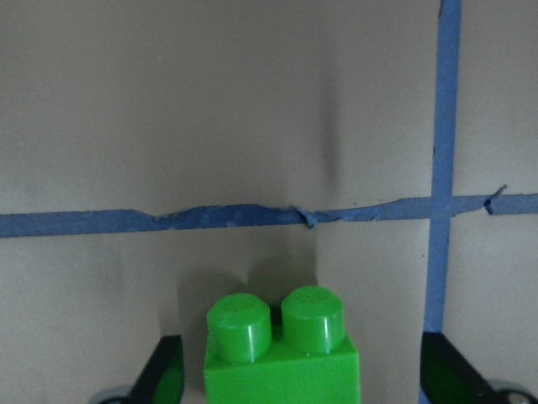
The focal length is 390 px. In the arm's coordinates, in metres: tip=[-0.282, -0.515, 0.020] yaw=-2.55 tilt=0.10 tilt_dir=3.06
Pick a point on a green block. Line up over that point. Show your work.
Green block: pixel (305, 364)
Going straight down, the gripper lands at: (300, 345)
Gap right in the picture ≈ 0.002 m
Gap up in the picture ≈ -0.005 m
Picture right, in the arm's axes = (cos(yaw), sin(yaw)) = (cos(-2.55), sin(-2.55)) = (-0.830, -0.558)
Picture up, in the arm's axes = (-sin(yaw), cos(yaw)) = (0.558, -0.830)
Move = gap right × picture right + gap up × picture up = 0.002 × (-0.830, -0.558) + (-0.005) × (0.558, -0.830) = (-0.004, 0.003) m
Target = tip + move = (-0.282, -0.515) + (-0.004, 0.003) = (-0.286, -0.512) m
Length of the move = √((-0.004)² + 0.003²) = 0.005 m
Lined up before the move (within 0.02 m)? 0.005 < 0.02, so yes
